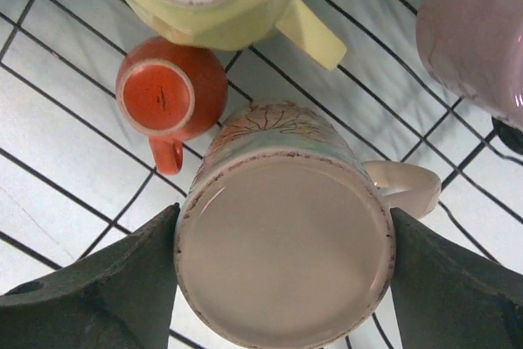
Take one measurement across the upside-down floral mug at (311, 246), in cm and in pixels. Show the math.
True span: about 7.3 cm
Endpoints: (191, 185), (389, 286)
Apparent span = sqrt((389 - 191)^2 + (286 - 185)^2) = 222 px
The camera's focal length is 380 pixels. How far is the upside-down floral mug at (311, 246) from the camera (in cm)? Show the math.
Depth = focal length * true span / apparent span = 380 * 7.3 / 222 = 12.5 cm
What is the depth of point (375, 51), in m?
0.26
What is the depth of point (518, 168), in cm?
29.0
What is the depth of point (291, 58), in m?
0.26
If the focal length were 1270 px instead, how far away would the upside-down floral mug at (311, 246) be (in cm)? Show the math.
Depth = focal length * true span / apparent span = 1270 * 7.3 / 222 = 41.8 cm
